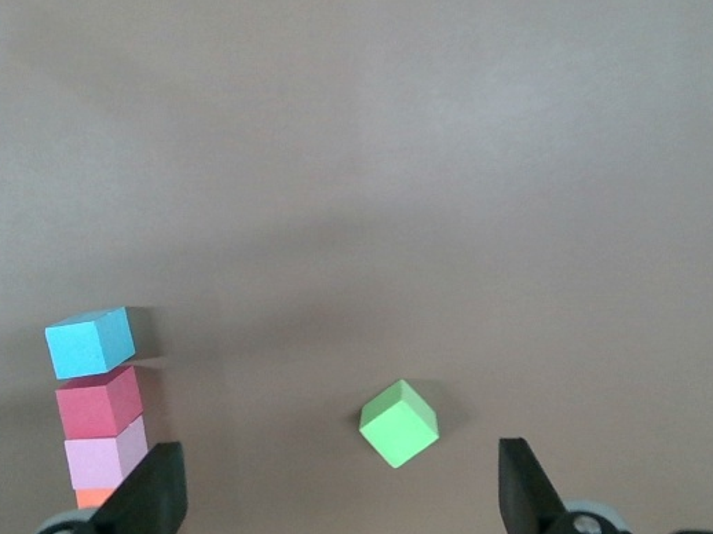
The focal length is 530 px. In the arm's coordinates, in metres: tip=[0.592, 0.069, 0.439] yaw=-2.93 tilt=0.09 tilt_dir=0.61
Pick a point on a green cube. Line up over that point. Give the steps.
Green cube: pixel (398, 423)
Where the gripper would land: (397, 247)
Offset right in the picture: about 0.001 m
Offset up in the picture: about -0.179 m
Picture right, in the arm's axes = (cos(yaw), sin(yaw)) = (cos(-2.93), sin(-2.93)) = (-0.978, -0.210)
Picture up, in the arm's axes = (-sin(yaw), cos(yaw)) = (0.210, -0.978)
Move = offset right * picture right + offset up * picture up = 0.001 * (-0.978, -0.210) + (-0.179) * (0.210, -0.978) = (-0.039, 0.175) m
Target = tip + move = (0.592, 0.069) + (-0.039, 0.175) = (0.553, 0.244) m
Length of the move = sqrt((-0.039)^2 + 0.175^2) = 0.179 m
Lined up before the move (within 0.02 m)? 0.179 >= 0.02, so no
